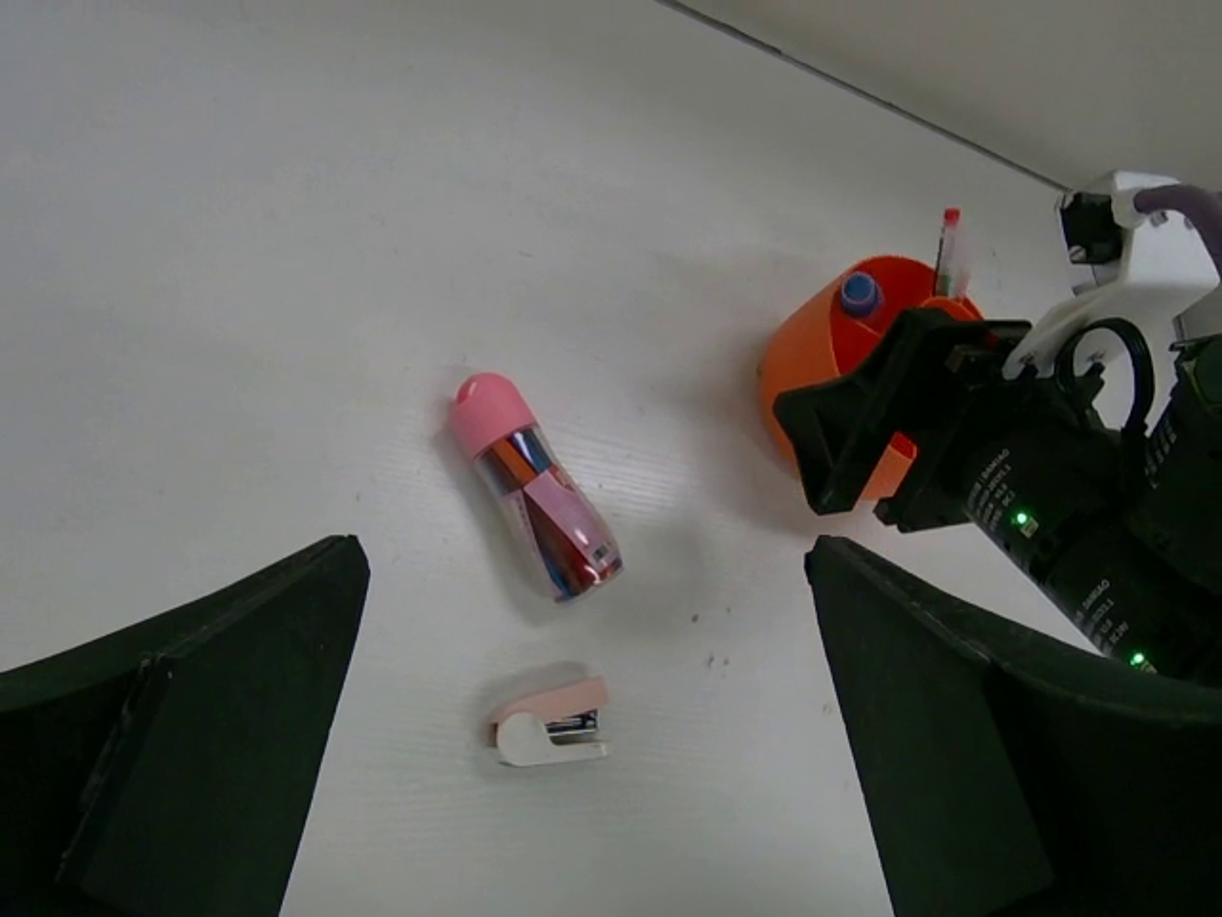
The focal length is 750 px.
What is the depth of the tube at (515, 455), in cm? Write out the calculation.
Physical size ≈ 13.0 cm
Edge pixels: (470, 376), (591, 587)
Size in pixels = √((591 - 470)² + (587 - 376)²) = 243 px
Distance = focal length · physical size / size in pixels = 750 · 13.0 / 243 = 40.1 cm
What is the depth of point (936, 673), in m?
0.093
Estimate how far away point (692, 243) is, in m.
0.535
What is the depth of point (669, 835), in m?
0.407
